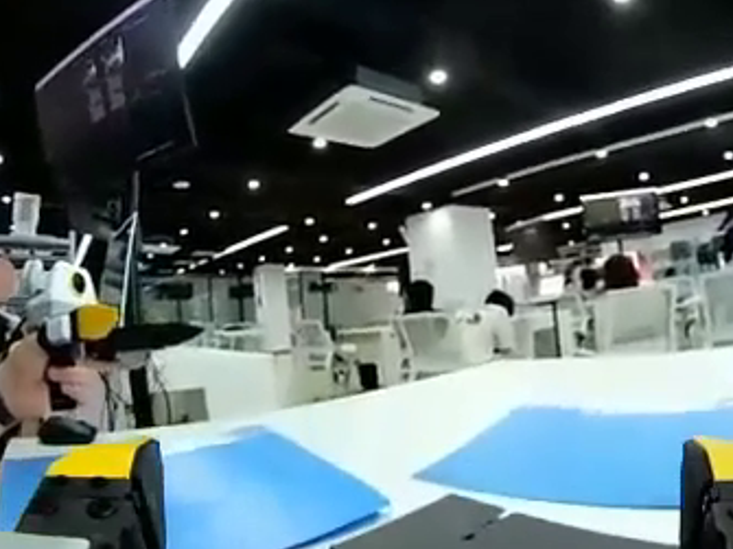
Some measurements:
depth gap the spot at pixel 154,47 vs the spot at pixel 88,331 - 1.3 ft
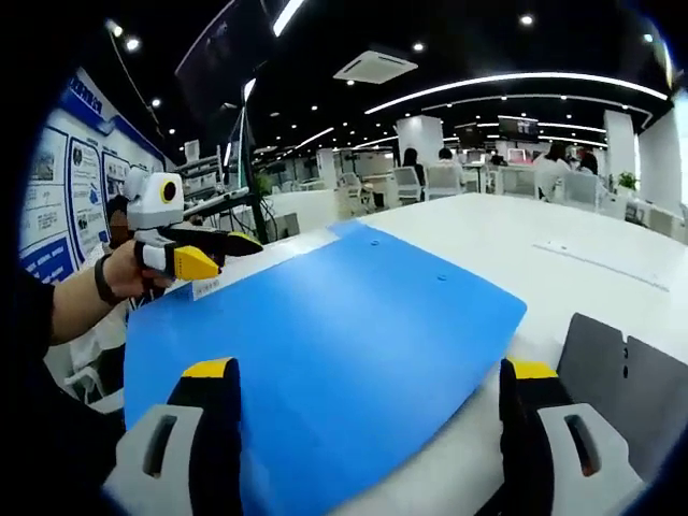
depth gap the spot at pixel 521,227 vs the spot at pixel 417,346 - 1.0 ft
